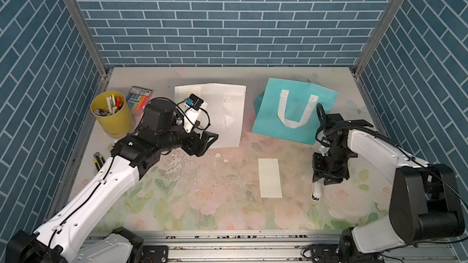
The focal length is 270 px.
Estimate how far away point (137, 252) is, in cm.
65.6
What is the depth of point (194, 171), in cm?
92.5
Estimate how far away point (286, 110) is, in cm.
92.3
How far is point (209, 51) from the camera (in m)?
1.190
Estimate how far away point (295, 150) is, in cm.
97.8
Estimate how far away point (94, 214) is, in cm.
45.3
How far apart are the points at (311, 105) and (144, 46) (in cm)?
73.4
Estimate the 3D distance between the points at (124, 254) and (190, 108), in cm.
37.1
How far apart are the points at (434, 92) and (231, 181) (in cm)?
70.2
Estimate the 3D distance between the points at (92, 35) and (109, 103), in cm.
34.9
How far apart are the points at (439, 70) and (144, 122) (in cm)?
87.4
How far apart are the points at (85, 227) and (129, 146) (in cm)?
16.2
